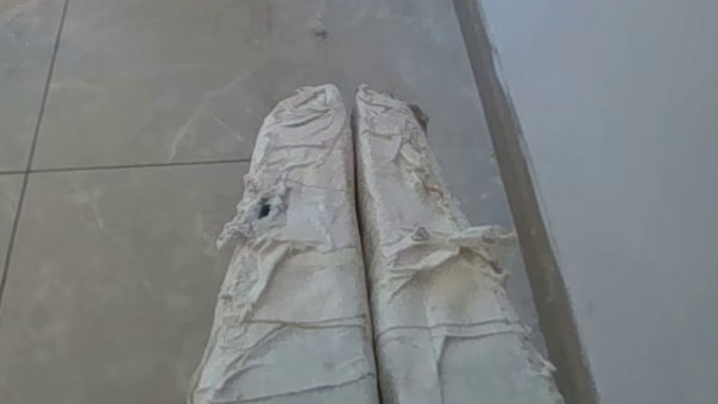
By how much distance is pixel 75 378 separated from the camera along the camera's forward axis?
2.581 ft

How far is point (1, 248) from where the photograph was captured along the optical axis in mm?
876

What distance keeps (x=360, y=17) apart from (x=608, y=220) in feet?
1.905

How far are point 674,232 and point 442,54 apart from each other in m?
0.582

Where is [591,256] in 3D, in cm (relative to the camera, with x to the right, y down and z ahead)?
(21.0, 4.9, 73.7)

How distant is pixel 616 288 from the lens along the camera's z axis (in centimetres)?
68.7

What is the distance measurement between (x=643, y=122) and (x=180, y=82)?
2.138 feet

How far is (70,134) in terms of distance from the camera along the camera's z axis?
0.986 meters

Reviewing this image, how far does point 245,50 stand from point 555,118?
1.594 ft

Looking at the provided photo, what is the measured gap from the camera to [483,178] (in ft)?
3.179

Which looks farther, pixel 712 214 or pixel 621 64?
pixel 621 64

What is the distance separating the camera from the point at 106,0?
115.6 centimetres

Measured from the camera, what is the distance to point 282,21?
113.6 cm

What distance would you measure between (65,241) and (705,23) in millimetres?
703

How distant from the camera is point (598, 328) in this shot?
28.66 inches

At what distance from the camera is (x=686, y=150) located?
55.0 cm

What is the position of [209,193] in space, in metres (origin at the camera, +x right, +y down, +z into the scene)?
(-0.187, -0.011, 0.938)

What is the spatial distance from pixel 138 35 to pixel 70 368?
1.737 feet

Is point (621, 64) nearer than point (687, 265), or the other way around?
point (687, 265)

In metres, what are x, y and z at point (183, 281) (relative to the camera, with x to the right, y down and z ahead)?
(-0.202, 0.089, 0.864)
